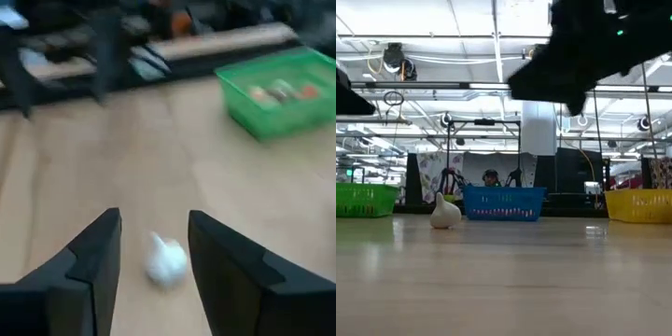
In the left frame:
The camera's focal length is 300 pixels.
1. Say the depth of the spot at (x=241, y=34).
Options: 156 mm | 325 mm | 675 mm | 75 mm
675 mm
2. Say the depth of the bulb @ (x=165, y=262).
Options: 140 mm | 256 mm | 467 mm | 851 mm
256 mm
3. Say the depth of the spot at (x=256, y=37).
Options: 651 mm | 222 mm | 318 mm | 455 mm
651 mm
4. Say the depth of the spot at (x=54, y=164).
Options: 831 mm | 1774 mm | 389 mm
389 mm
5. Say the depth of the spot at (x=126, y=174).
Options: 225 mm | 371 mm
371 mm
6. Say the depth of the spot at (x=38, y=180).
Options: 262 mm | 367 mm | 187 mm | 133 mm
367 mm
